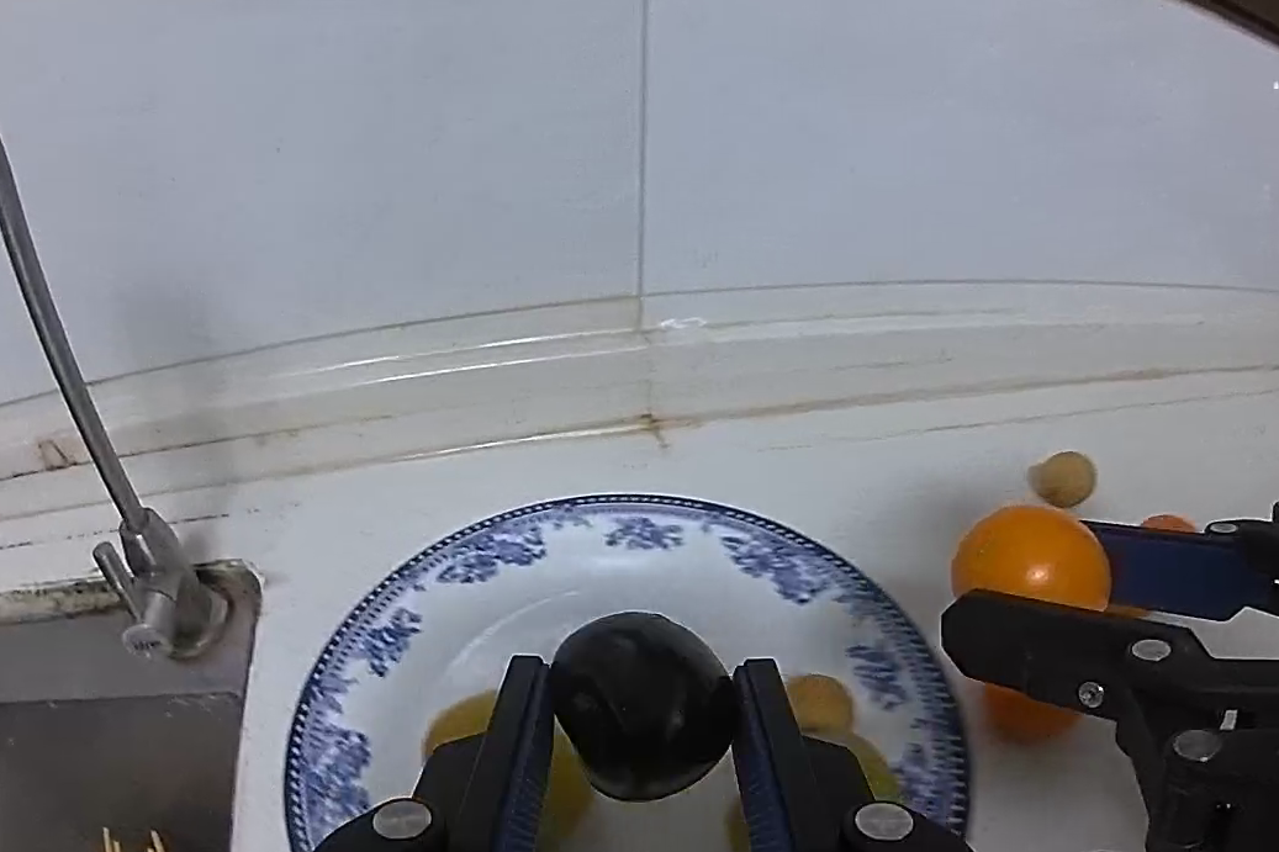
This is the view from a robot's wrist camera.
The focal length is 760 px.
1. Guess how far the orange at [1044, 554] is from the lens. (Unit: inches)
The camera is 5.6 inches from the orange at [1044, 554].
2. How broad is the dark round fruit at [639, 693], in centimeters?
I'd put it at 2.6 centimeters.
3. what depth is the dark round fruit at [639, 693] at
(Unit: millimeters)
That's 108 millimeters.
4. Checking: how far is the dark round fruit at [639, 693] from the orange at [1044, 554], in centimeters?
I get 9.2 centimeters.
